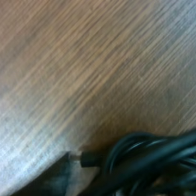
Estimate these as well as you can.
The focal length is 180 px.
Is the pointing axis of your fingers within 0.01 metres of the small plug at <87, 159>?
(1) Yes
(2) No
(2) No

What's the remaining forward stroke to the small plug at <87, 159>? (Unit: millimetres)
15 millimetres

